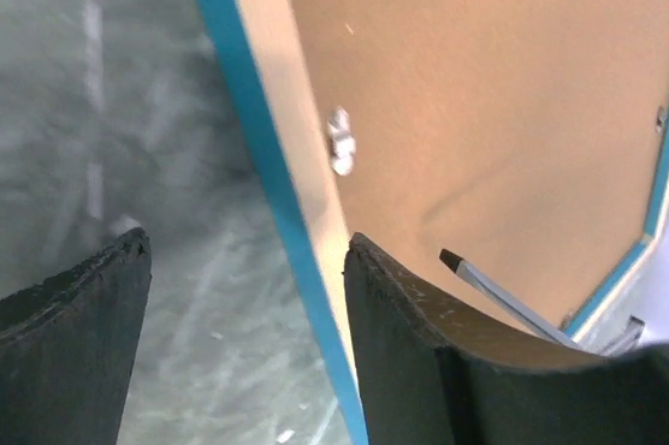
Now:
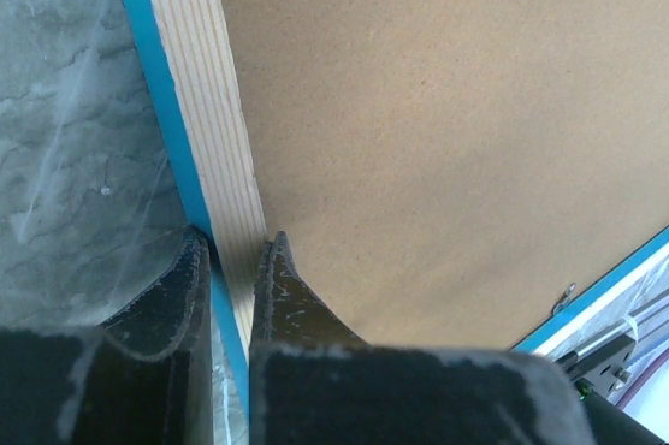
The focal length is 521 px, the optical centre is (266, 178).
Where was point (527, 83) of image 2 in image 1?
[492, 224]
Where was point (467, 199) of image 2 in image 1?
hidden
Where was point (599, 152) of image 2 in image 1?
[542, 260]
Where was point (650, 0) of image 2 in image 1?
[575, 155]
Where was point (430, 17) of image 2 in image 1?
[431, 196]
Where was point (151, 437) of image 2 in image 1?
on the gripper
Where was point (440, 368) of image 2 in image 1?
on the gripper
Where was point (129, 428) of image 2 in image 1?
on the gripper
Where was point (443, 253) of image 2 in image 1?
hidden
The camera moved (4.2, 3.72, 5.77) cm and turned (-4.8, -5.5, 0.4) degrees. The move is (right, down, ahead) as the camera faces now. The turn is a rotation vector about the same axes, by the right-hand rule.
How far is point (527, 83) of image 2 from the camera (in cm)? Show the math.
Same point in image 1: (492, 224)
Lens distortion: small
Without the rotation = (492, 224) rotated by (4.8, 5.5, -0.4) degrees = (553, 180)
Disparity in y = 180 - 83 = 97 px
Pixels from centre = 180 - 178 = 2 px
Depth = (focal length * move down - pixels from centre * move ahead) / disparity = (521 * 3.72 - 2 * 5.77) / 97 = (1938.12 - 11.54) / 97 = 1926.58 / 97 = 19.9 cm
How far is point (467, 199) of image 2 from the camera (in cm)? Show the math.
Same point in image 1: hidden, so can't triangulate
Estimated depth ~ 20.7 cm
